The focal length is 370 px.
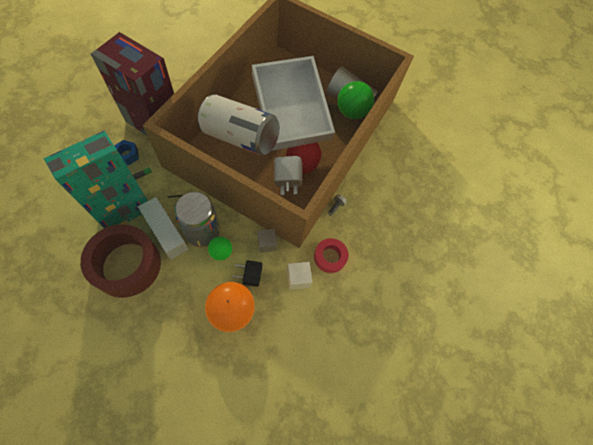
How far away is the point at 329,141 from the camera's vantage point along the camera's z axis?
742 millimetres

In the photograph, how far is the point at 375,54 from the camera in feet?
2.361

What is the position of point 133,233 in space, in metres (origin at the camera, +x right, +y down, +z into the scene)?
(-0.258, 0.017, 0.583)

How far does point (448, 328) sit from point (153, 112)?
615mm

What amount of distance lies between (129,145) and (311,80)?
356 millimetres

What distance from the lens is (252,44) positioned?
0.730m

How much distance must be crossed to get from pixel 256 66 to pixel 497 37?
2.124ft

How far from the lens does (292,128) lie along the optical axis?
65.4cm

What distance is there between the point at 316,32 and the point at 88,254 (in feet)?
1.943

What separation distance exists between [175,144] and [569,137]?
2.654 ft

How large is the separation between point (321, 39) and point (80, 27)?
1.740 feet

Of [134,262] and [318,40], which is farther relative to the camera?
[318,40]

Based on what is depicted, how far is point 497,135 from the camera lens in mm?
789

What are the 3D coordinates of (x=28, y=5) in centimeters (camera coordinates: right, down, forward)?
(-59.8, -48.5, 82.5)

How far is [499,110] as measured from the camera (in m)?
0.818

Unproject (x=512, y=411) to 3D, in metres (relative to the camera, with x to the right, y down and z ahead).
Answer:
(0.331, 0.290, 0.571)

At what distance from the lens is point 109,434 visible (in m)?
0.513

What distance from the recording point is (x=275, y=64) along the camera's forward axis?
0.654 meters

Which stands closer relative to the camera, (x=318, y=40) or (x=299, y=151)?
(x=299, y=151)

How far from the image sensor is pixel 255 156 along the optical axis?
0.713 metres
